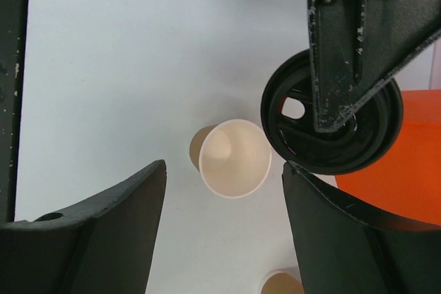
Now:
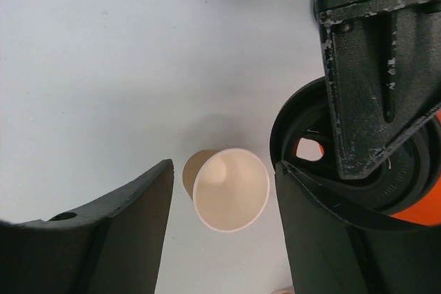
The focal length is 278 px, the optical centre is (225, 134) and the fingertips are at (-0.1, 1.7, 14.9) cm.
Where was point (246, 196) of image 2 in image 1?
[248, 163]
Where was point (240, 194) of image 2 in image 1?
[243, 163]
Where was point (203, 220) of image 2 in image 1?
[209, 187]
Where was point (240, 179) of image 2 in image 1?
[242, 147]
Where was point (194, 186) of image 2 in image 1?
[200, 156]
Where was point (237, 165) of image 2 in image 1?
[238, 134]
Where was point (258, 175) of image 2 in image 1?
[258, 142]
